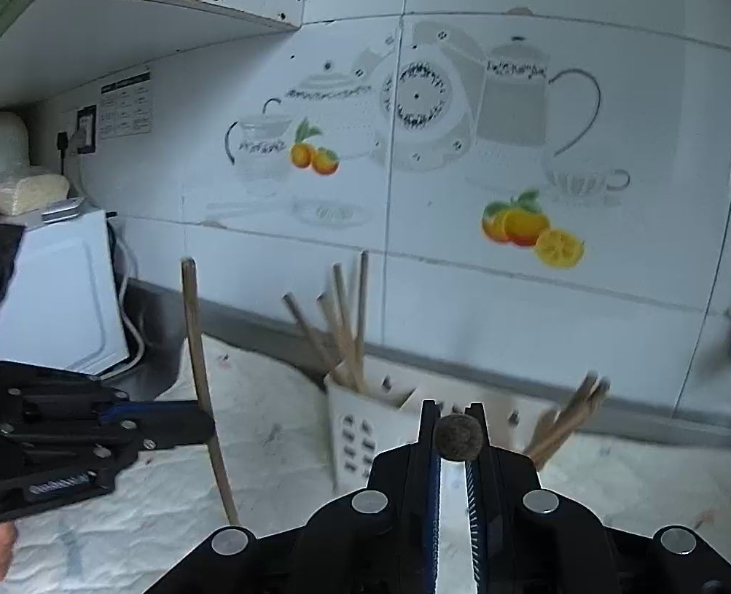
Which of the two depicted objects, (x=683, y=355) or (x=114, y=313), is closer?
(x=683, y=355)

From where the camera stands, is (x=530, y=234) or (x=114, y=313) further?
(x=114, y=313)

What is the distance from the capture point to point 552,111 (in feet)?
1.14

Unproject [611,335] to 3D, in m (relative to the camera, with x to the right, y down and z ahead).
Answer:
(0.233, 0.037, 0.383)

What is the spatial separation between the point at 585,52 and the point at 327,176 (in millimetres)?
291

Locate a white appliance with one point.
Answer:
(62, 304)

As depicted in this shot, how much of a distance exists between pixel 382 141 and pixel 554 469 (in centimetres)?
38.3

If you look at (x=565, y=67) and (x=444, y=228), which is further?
(x=444, y=228)

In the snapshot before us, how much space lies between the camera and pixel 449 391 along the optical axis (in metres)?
0.39

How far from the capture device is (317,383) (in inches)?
20.71

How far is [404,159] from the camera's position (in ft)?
1.41

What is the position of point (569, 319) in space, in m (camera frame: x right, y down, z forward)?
(0.194, 0.022, 0.399)

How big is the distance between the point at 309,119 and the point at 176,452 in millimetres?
408

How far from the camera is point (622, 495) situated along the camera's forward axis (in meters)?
0.38

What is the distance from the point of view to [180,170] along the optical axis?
1.922 feet

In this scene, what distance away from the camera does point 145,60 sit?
556 mm

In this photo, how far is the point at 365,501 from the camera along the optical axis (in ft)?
0.26

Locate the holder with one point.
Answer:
(361,428)

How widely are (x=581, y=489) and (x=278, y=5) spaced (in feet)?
1.97
